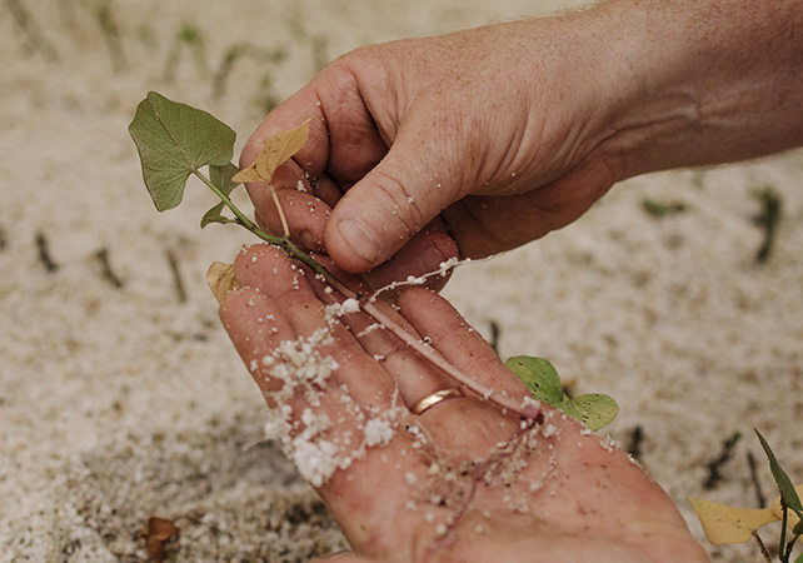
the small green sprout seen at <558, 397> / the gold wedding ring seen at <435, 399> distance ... 5.2cm
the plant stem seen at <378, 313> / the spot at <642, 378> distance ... 20.6cm
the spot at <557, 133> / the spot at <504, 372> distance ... 12.0cm
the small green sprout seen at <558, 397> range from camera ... 40.2cm
